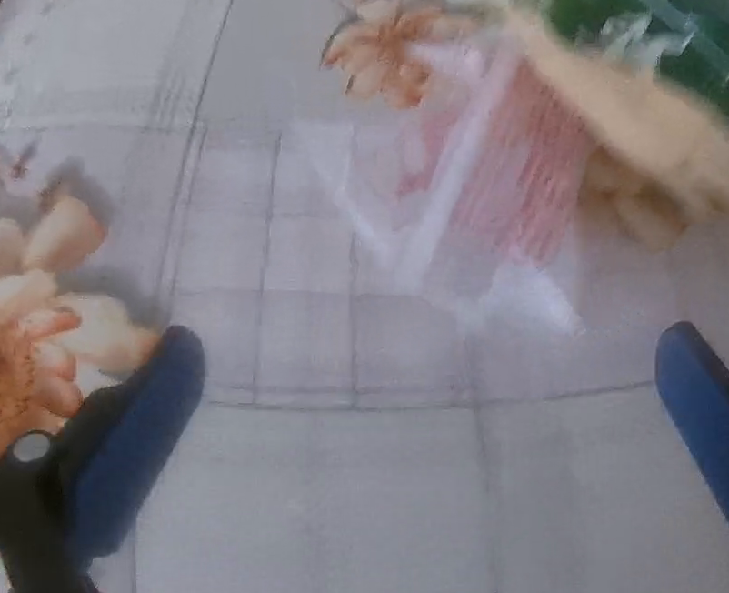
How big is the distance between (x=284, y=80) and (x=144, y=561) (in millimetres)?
191

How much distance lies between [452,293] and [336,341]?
0.041 metres

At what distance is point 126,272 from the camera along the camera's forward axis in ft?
0.601

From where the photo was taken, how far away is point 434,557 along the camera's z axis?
15.2 cm

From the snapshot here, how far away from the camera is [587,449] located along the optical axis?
163 millimetres

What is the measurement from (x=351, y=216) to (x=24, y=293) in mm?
125

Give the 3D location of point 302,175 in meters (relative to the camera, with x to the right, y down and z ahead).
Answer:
(-0.023, -0.044, 0.203)

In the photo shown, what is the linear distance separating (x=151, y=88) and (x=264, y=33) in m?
0.059

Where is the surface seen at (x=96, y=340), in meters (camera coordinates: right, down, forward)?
(-0.090, 0.018, 0.174)

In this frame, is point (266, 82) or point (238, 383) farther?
point (266, 82)

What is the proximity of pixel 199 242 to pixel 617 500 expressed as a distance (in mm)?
162

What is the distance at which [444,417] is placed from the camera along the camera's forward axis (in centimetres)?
16.8

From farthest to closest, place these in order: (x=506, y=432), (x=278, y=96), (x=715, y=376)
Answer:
1. (x=278, y=96)
2. (x=506, y=432)
3. (x=715, y=376)

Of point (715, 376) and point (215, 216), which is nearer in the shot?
point (715, 376)

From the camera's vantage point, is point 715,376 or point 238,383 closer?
point 715,376

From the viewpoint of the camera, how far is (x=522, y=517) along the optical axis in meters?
0.155

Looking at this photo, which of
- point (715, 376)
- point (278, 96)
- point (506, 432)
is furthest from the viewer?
point (278, 96)

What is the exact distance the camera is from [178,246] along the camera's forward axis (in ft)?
0.618

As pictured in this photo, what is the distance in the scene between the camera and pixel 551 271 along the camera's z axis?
18.8cm

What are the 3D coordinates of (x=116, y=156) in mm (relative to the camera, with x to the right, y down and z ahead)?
(-99, -51, 203)

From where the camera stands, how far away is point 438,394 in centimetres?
17.1

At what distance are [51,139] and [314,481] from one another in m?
0.172

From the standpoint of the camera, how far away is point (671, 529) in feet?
0.493
